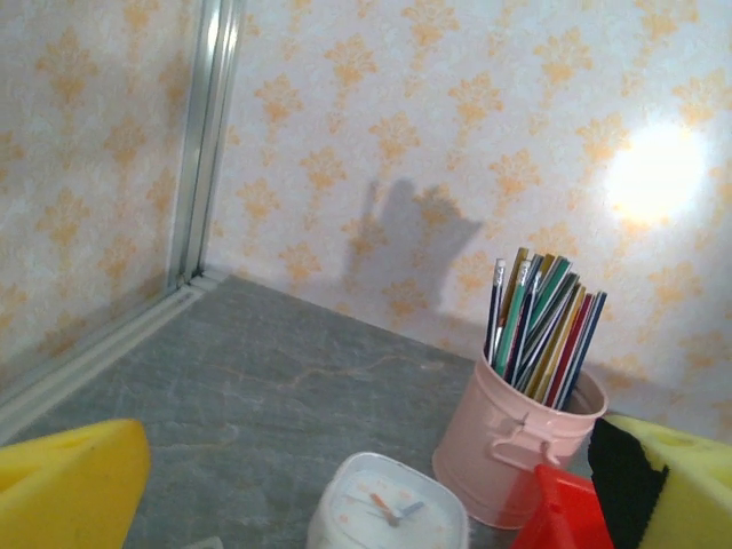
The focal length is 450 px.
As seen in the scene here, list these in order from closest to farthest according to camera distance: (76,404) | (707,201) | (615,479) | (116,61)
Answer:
(615,479) → (76,404) → (116,61) → (707,201)

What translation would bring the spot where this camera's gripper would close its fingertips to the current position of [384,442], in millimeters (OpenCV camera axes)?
(20, 108, 292)

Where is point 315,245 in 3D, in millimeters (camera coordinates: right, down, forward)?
(-58, -39, 576)

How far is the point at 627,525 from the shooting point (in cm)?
8.2

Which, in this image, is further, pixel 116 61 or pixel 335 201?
pixel 335 201

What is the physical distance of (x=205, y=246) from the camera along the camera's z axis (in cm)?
60.3

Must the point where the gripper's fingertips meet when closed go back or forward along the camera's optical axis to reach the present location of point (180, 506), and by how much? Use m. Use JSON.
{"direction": "forward", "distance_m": 0.190}

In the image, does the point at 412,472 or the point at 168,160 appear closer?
the point at 412,472

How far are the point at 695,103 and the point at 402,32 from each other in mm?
306

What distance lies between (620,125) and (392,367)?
35.1 centimetres

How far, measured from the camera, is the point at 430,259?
553mm

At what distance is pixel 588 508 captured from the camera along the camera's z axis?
28.7 cm

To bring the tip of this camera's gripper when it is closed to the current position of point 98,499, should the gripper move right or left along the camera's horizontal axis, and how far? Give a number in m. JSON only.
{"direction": "left", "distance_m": 0.047}

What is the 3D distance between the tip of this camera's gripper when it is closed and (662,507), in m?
0.053

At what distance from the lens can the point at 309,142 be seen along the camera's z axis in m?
0.534

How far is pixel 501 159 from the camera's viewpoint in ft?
1.639

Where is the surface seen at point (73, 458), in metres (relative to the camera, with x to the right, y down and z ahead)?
(-0.047, 0.030, 0.073)

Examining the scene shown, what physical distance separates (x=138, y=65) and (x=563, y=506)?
0.494 metres

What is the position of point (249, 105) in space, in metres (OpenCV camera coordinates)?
(-0.131, -0.202, 0.533)

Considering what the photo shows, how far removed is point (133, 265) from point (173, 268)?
7.8cm

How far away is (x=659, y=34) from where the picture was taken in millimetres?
433

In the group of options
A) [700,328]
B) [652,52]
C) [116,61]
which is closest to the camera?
[116,61]

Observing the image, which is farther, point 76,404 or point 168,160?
point 168,160

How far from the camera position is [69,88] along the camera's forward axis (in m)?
0.345

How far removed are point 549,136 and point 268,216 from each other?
34.3cm

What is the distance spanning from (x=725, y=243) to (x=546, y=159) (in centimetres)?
21.4

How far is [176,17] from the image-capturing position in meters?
0.436
